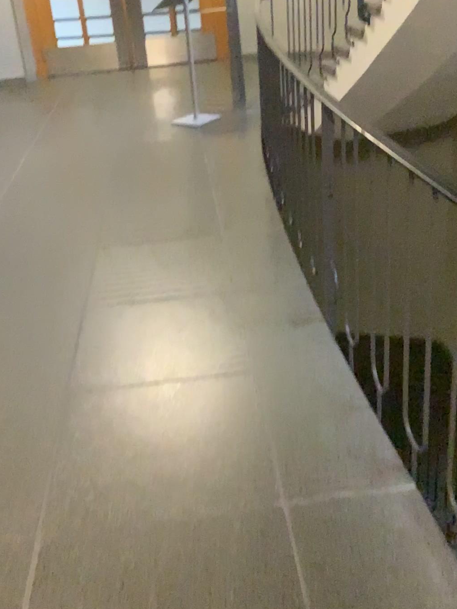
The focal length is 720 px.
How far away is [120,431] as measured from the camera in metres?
2.38

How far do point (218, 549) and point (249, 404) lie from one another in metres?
0.63

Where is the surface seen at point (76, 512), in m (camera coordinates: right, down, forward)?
(-0.43, 0.59, 2.07)

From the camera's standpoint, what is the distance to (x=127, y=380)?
2634 mm

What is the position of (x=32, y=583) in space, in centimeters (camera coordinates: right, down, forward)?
(-50, 71, 186)

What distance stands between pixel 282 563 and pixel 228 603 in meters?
0.18

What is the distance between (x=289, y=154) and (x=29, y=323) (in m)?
1.54

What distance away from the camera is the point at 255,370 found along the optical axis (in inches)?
104

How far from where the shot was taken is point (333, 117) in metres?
2.41

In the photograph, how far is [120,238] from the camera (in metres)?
3.83

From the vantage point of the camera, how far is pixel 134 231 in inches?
154

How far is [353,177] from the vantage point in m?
2.25

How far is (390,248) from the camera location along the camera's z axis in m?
2.06

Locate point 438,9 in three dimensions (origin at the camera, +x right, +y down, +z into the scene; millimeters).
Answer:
(1081, -1522, 3629)

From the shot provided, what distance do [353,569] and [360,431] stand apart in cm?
54

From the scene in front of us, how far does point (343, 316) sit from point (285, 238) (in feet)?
4.16

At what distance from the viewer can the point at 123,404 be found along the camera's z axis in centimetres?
251
